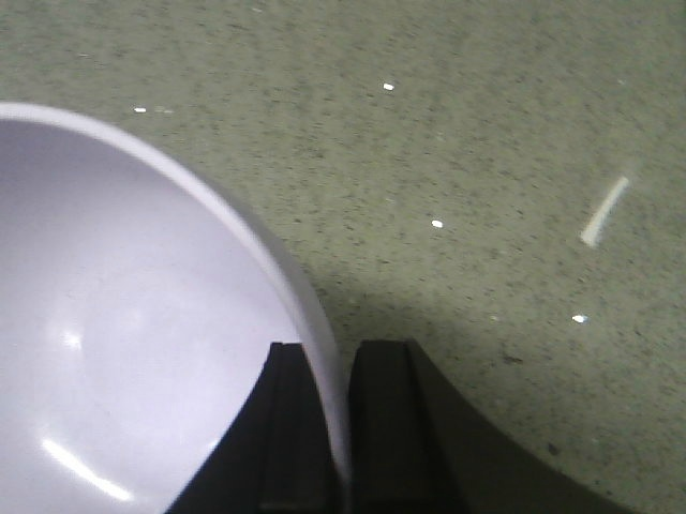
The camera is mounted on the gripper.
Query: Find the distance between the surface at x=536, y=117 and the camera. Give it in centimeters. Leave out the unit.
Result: 39.9
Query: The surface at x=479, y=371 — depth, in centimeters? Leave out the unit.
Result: 32.3
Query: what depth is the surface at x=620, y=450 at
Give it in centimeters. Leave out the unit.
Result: 30.6
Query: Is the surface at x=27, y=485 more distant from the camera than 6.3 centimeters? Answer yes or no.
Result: yes
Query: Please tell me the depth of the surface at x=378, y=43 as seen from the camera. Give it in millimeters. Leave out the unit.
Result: 430
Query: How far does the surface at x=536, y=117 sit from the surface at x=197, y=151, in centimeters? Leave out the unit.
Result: 25.3
